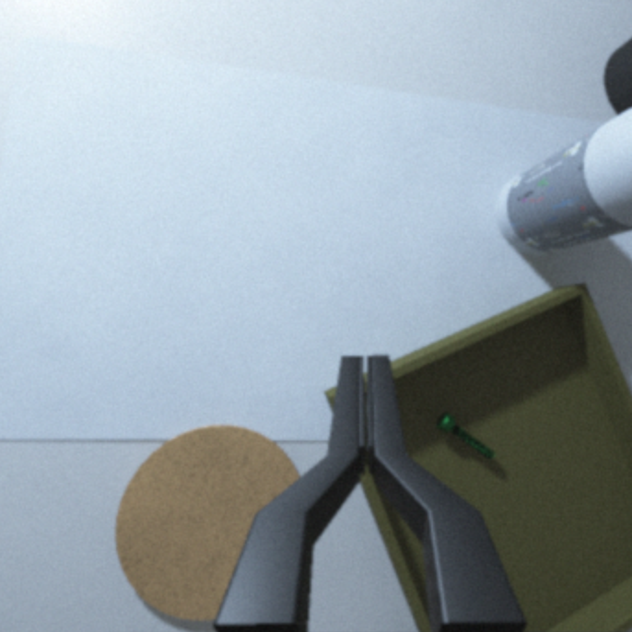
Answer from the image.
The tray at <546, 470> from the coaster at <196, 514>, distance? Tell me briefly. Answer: approx 0.212 m
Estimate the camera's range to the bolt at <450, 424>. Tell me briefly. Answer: Close to 0.277 m.
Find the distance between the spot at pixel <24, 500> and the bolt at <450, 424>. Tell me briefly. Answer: Close to 0.232 m.
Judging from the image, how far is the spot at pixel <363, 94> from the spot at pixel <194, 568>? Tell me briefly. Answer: roughly 0.294 m
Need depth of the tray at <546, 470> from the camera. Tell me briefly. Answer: That's 0.295 m.
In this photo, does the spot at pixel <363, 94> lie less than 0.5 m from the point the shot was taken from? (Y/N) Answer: Y
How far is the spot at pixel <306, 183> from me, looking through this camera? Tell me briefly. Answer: Somewhere near 0.286 m.
